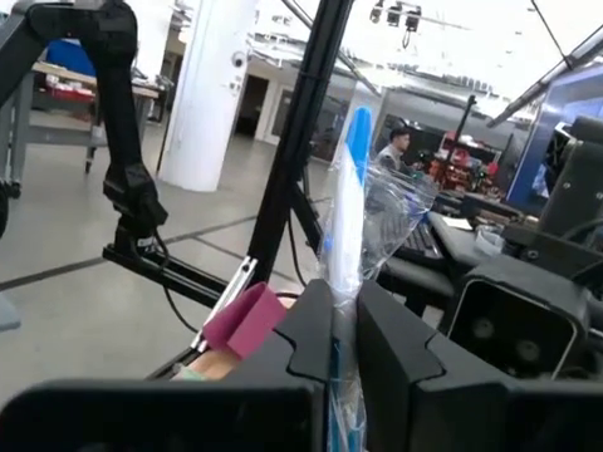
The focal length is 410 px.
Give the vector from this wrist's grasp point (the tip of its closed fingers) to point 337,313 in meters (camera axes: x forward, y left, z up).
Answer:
(-0.014, 0.003, -0.001)

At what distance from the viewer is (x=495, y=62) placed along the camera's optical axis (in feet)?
15.807

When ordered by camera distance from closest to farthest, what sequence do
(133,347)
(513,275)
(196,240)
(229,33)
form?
(513,275) → (133,347) → (196,240) → (229,33)

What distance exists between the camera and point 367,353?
0.084 metres

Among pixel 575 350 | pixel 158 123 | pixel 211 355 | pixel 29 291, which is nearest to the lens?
pixel 575 350

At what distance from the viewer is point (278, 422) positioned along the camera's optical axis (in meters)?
0.036

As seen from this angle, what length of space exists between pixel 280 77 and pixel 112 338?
15.423 feet

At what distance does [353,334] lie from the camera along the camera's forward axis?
9.4cm

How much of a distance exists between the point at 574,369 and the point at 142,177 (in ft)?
2.058

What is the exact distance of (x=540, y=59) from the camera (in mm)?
4666

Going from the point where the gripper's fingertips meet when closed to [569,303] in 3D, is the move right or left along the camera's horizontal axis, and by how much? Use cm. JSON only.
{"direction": "right", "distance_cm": 9.4}

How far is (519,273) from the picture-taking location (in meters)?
0.179

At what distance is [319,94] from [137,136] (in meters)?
0.293

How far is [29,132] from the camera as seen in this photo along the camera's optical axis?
3084 millimetres

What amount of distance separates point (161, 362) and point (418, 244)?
1307mm

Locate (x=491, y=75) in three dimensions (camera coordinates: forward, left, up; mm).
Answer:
(4860, -2279, 1798)

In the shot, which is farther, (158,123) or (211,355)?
(158,123)

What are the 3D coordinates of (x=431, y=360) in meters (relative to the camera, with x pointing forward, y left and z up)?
(0.064, -0.021, -0.021)

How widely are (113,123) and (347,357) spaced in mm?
621

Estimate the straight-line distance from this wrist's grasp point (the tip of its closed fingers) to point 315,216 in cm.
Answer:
48.3

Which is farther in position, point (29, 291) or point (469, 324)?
point (29, 291)

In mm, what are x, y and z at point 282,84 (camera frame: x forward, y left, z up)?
(5754, 272, 1986)

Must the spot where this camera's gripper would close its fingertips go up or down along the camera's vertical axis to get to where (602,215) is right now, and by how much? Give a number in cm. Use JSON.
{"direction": "up", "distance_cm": 2.7}

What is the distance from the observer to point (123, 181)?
63.8cm

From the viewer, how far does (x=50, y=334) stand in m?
1.759

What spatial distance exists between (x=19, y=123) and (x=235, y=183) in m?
2.645

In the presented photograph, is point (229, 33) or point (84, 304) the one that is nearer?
point (84, 304)
